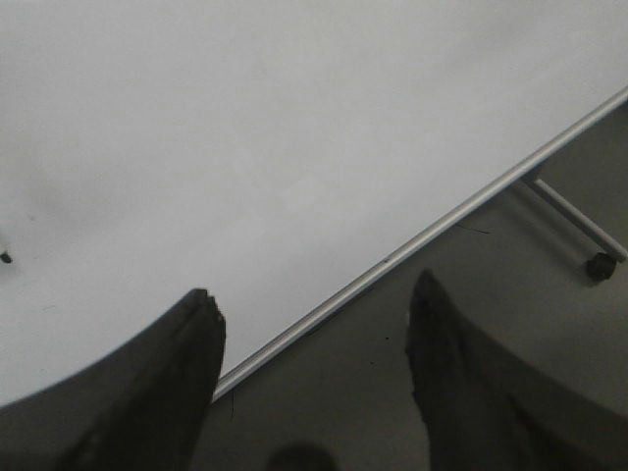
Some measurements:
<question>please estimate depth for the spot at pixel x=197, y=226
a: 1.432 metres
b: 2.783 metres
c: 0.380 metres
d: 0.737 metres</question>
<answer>c: 0.380 metres</answer>
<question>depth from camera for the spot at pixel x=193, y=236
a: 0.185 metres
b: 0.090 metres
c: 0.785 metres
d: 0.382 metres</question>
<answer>d: 0.382 metres</answer>
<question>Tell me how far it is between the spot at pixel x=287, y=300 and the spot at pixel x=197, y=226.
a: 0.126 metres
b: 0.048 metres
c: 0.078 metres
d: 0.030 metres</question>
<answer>a: 0.126 metres</answer>
